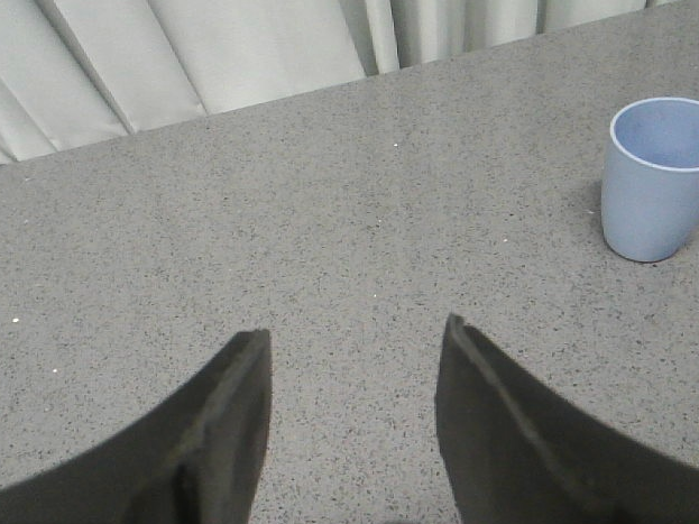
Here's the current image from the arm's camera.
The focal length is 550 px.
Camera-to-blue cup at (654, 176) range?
14 inches
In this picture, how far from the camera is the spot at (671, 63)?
23 inches
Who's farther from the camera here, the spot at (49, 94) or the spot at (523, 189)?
The spot at (49, 94)
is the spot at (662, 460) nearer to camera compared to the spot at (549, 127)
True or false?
True
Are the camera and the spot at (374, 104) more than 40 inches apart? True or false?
False
